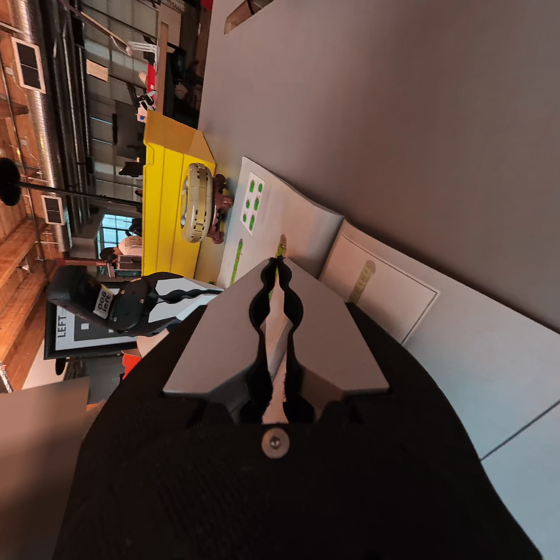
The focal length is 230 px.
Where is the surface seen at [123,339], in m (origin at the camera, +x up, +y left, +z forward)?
(-0.214, 0.567, 0.851)

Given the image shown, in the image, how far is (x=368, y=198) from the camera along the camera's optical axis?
113 millimetres

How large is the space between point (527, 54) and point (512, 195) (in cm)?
3.9

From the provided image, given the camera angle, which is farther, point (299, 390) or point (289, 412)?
point (289, 412)

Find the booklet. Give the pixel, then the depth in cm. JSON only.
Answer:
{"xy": [303, 224], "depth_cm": 13.9}

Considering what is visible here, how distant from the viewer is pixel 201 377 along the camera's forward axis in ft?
0.223

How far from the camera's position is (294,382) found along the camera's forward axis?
7.7 cm

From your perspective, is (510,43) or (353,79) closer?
(510,43)

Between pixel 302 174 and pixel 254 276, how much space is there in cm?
9.1

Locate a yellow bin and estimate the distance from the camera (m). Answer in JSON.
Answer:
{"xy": [169, 197], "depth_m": 0.383}

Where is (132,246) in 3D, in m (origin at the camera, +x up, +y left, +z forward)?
(0.413, 1.821, 2.907)

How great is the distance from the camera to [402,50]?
100mm

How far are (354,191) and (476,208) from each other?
5.6 cm

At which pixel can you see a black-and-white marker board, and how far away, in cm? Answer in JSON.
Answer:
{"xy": [78, 336], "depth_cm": 78.4}

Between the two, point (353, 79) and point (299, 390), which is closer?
point (299, 390)

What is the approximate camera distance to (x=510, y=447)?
6.5 centimetres

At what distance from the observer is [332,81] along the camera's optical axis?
13.9cm

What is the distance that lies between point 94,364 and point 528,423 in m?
6.386

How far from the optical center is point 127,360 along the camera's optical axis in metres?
2.476

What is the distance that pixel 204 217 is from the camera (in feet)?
0.908
